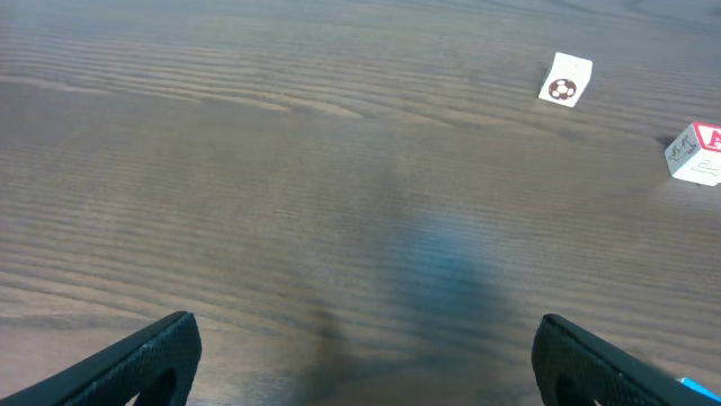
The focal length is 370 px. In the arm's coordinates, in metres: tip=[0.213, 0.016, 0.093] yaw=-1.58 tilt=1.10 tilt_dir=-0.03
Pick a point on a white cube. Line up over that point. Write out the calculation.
White cube: at (694, 150)
Spot straight below the gripper: (353, 401)
Gap right in the picture ≈ 0.235 m
Gap up in the picture ≈ 0.153 m
Picture right, in the arm's axes = (cos(yaw), sin(yaw)) = (cos(-1.58), sin(-1.58)) = (-0.009, -1.000)
Picture up, in the arm's axes = (-sin(yaw), cos(yaw)) = (1.000, -0.009)
Move = gap right × picture right + gap up × picture up = 0.235 × (-0.009, -1.000) + 0.153 × (1.000, -0.009) = (0.151, -0.236) m
Goal = tip + move = (0.213, 0.016) + (0.151, -0.236) = (0.364, -0.220) m
Length of the move = √(0.151² + (-0.236)²) = 0.280 m
Lined up to begin with (within 0.02 m)? 0.280 ≥ 0.02, so no
